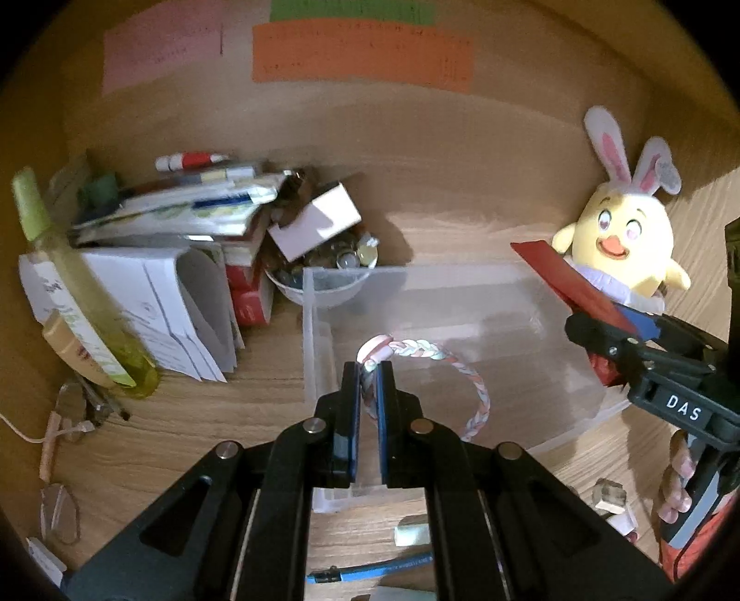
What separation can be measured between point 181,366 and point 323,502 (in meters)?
0.180

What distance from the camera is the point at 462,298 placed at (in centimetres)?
25.5

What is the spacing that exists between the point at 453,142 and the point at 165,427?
385 mm

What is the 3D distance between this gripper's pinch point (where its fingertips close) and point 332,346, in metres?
0.124

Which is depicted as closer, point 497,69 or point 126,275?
point 126,275

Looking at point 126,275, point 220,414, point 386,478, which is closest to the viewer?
point 386,478

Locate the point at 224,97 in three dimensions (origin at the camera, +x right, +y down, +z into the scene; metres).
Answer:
(-0.136, -0.188, 0.190)

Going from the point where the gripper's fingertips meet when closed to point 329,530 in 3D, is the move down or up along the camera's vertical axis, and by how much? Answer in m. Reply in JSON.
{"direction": "down", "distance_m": 0.121}

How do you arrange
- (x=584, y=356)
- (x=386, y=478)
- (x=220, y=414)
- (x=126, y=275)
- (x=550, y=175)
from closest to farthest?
1. (x=386, y=478)
2. (x=126, y=275)
3. (x=220, y=414)
4. (x=584, y=356)
5. (x=550, y=175)

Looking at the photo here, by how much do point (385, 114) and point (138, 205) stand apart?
0.232 meters

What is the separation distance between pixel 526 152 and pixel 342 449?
34.7cm

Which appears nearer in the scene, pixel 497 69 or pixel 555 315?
pixel 497 69

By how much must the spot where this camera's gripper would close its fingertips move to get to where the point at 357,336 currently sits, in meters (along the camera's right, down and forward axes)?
(-0.011, 0.000, 0.131)

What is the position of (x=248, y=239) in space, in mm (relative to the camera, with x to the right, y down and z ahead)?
(-90, -44, 195)

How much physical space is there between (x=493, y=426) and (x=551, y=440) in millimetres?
86

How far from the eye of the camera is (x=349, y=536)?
14.1cm

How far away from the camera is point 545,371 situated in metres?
0.243

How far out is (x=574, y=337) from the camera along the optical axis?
0.460 ft

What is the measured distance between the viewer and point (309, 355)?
6.14 inches

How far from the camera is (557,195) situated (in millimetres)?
308

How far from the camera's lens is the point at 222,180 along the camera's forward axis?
19.3 cm

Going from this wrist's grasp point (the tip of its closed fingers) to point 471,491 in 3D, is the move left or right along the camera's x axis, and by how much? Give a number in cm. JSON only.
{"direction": "right", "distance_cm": 2.3}

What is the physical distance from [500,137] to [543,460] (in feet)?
1.057

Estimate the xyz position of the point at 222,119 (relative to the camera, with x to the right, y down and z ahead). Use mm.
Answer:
(-140, -171, 204)

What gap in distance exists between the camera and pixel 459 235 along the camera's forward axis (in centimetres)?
33.9

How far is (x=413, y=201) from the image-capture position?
0.301 m

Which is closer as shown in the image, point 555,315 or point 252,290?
point 252,290
